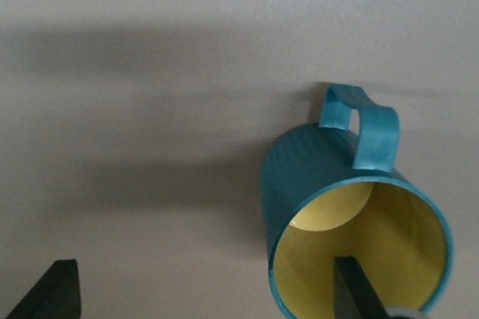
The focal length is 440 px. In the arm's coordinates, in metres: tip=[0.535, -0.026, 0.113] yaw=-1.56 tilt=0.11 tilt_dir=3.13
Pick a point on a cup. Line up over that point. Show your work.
Cup: pixel (314, 172)
Where the gripper would land: (218, 159)
Error right in the picture ~ 0.046 m
Error up in the picture ~ 0.019 m (measured parallel to the ground, though from here the point appears below the landing spot)
Picture right, in the arm's axes = (cos(yaw), sin(yaw)) = (cos(-1.56), sin(-1.56)) = (0.011, -1.000)
Picture up, in the arm's axes = (-sin(yaw), cos(yaw)) = (1.000, 0.011)
Move = error right * picture right + error up * picture up = 0.046 * (0.011, -1.000) + 0.019 * (1.000, 0.011) = (0.020, -0.046) m
New position = tip + move = (0.535, -0.026) + (0.020, -0.046) = (0.555, -0.072) m
Distance to move = sqrt(0.020**2 + (-0.046)**2) = 0.050 m
Lined up before moving (within 0.02 m)? 0.050 >= 0.02, so no
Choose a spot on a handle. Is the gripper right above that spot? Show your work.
Handle: pixel (378, 135)
Where the gripper would land: (218, 159)
Error right in the picture ~ 0.070 m
Error up in the picture ~ 0.040 m
Picture right, in the arm's axes = (cos(yaw), sin(yaw)) = (cos(-1.56), sin(-1.56)) = (0.011, -1.000)
Picture up, in the arm's axes = (-sin(yaw), cos(yaw)) = (1.000, 0.011)
Move = error right * picture right + error up * picture up = 0.070 * (0.011, -1.000) + 0.040 * (1.000, 0.011) = (0.041, -0.070) m
New position = tip + move = (0.535, -0.026) + (0.041, -0.070) = (0.576, -0.096) m
Distance to move = sqrt(0.041**2 + (-0.070)**2) = 0.081 m
Lined up (within 0.02 m)? 0.081 >= 0.02, so no
